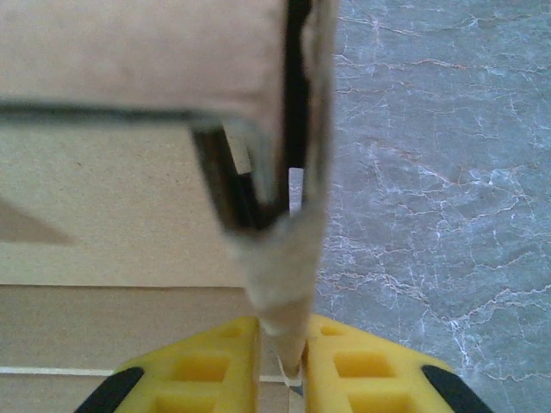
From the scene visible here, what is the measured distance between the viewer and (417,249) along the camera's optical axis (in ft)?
0.536

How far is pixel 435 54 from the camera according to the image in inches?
8.66

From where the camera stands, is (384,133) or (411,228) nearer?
(411,228)

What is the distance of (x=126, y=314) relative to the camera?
155 millimetres

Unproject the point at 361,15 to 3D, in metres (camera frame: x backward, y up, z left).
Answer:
(-0.240, 0.136, -0.059)

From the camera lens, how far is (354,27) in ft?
0.768

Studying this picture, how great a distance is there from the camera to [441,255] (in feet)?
0.529

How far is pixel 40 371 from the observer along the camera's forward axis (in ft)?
0.481

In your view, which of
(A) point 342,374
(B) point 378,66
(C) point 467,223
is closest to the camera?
(A) point 342,374

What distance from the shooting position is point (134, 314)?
15.5 centimetres

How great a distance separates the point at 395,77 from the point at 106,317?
21.1 centimetres

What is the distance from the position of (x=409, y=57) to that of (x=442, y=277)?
0.477 ft

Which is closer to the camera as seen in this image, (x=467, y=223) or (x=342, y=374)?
(x=342, y=374)

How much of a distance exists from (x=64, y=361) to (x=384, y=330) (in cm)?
14.3

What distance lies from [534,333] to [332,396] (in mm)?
138

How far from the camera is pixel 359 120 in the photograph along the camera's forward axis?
0.199 meters

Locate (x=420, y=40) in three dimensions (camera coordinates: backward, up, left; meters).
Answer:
(-0.227, 0.111, -0.096)
